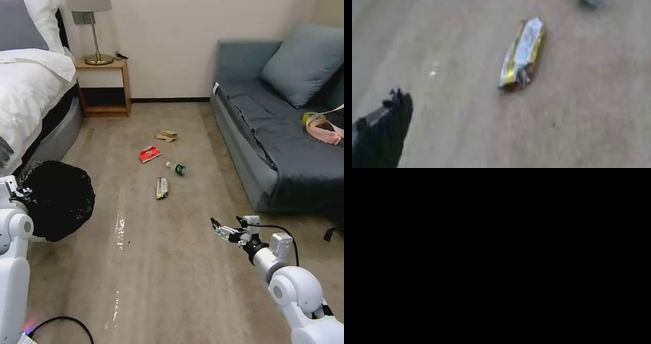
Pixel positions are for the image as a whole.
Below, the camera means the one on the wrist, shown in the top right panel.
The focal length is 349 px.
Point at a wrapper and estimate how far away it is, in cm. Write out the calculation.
Pixel: (523, 53)
Edges: (512, 87), (535, 18)
Size in pixels = sqrt((535 - 512)^2 + (87 - 18)^2) = 73 px
Real size ≈ 15.8 cm
Depth = focal length * real size / size in pixels = 349 * 15.8 / 73 = 75.5 cm
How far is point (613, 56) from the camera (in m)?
0.677
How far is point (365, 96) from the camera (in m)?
0.819
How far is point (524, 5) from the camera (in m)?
0.865
